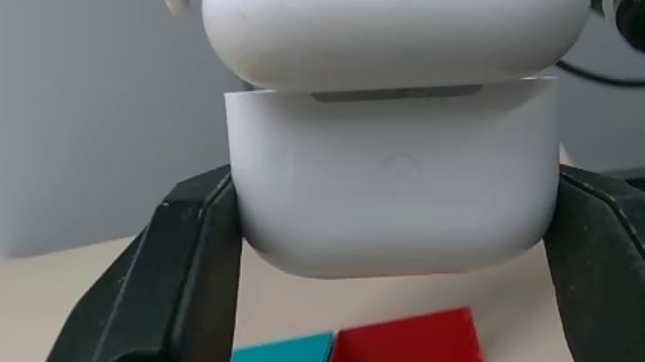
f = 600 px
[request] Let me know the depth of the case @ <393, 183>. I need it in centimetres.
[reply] 8.5 centimetres
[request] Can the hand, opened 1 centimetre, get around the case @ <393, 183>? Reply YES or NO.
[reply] NO
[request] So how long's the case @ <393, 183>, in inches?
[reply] 1.8 inches
